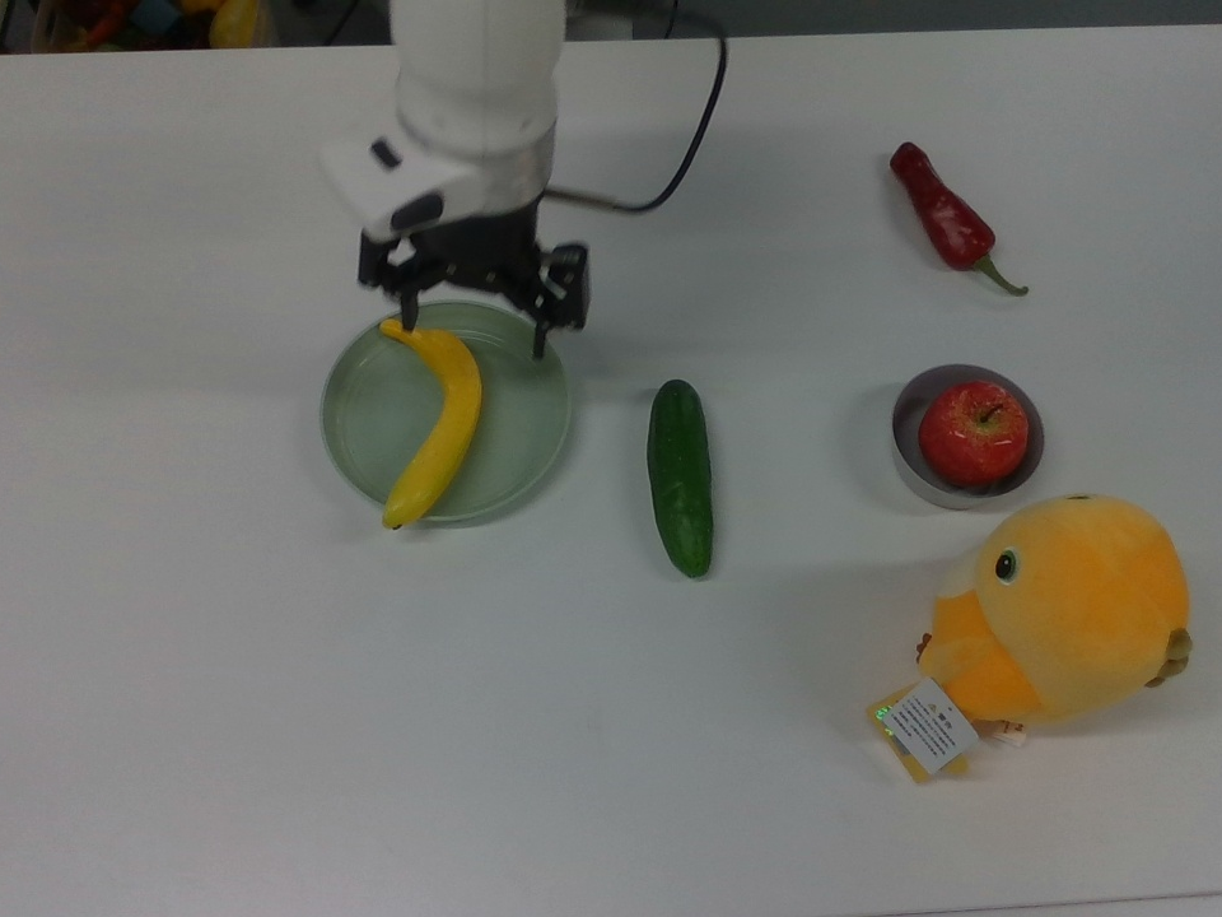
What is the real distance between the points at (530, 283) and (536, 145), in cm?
14.7
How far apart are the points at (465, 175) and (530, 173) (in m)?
0.041
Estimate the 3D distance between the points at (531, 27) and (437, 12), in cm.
4.5
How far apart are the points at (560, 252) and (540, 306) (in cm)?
4.4
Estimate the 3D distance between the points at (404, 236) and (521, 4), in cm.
22.3
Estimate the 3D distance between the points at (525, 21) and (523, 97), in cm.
5.1
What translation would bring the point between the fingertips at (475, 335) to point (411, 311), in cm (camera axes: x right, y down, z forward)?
-4.1, -1.4, -2.0
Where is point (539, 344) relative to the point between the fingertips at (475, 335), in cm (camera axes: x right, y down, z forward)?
4.7, 0.8, -2.0
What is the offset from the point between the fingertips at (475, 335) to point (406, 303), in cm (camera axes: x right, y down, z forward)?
-4.1, -1.8, -3.5
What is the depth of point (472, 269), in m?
0.724
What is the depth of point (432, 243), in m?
0.677
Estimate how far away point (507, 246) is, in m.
0.677
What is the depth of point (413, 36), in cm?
54.6
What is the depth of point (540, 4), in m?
0.535
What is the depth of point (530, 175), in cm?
62.8
